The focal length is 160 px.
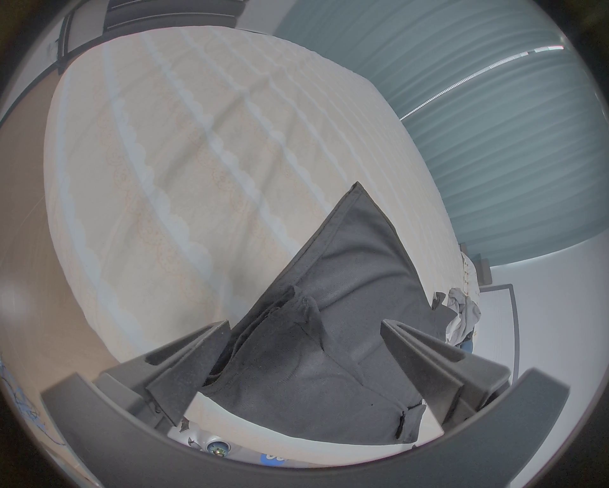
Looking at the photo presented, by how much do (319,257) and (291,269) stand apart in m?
0.04

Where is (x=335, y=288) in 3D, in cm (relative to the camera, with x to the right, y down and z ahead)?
(3.6, 4.9, 17.8)

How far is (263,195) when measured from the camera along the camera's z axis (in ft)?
0.52

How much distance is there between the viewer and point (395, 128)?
0.60 m

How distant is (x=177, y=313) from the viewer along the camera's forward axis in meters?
0.10

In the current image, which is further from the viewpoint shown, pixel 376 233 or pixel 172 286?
pixel 376 233

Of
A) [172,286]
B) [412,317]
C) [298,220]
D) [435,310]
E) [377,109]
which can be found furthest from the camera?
[377,109]

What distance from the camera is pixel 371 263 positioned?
0.22 metres

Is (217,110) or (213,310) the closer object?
(213,310)

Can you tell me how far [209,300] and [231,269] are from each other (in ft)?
0.10

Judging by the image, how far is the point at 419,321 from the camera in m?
0.29

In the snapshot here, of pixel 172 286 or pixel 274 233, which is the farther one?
pixel 274 233

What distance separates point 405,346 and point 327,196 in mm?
187

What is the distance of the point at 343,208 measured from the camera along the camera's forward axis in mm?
216

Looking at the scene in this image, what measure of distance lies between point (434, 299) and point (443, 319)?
0.11 metres

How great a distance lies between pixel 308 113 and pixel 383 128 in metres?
0.41

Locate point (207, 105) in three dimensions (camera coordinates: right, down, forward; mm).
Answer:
(-110, -160, 136)

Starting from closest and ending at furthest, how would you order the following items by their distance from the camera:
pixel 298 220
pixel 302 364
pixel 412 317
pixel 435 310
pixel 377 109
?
1. pixel 302 364
2. pixel 298 220
3. pixel 412 317
4. pixel 435 310
5. pixel 377 109

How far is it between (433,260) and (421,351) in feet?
1.78

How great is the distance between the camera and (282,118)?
19.6 cm

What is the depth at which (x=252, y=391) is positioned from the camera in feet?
0.35

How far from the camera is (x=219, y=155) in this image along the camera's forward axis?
5.47 inches

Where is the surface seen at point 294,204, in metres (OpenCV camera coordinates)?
(-0.009, -0.044, 0.180)
